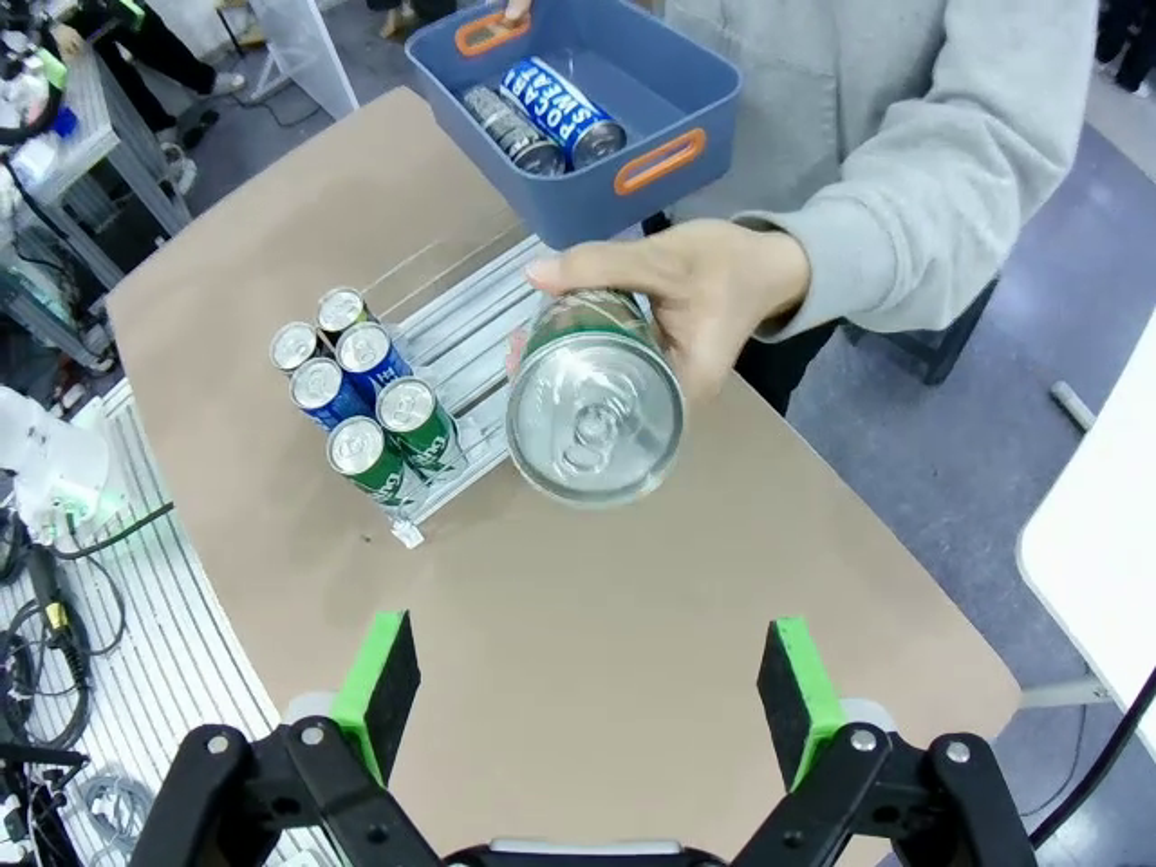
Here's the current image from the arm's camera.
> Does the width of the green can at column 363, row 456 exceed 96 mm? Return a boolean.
False
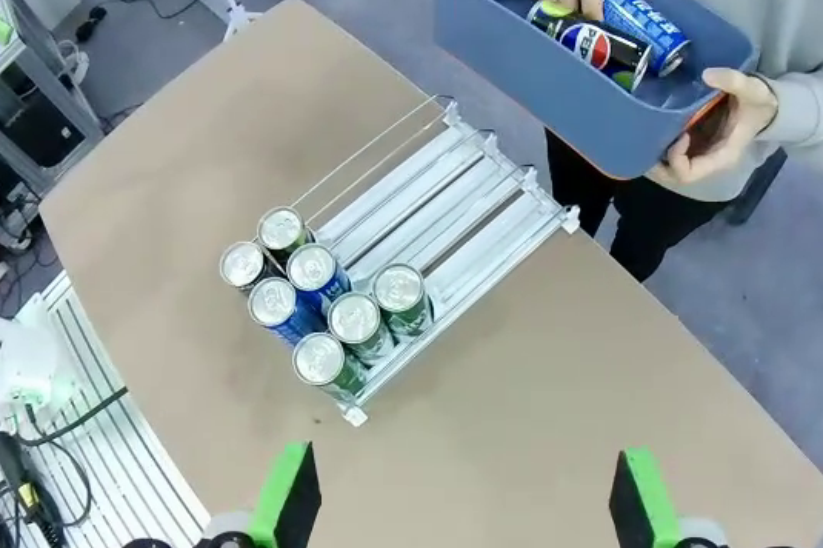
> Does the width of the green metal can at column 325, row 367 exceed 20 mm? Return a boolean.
True
